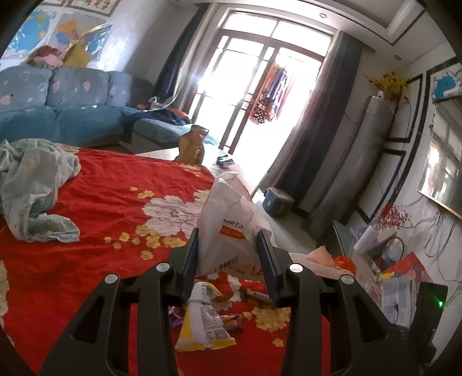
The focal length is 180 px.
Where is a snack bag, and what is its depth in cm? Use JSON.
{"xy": [230, 221], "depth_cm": 10.4}
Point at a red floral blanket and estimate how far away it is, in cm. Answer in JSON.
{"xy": [133, 208], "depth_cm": 34.9}
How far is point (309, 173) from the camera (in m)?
1.989
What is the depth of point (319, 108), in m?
1.710
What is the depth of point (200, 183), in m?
0.583
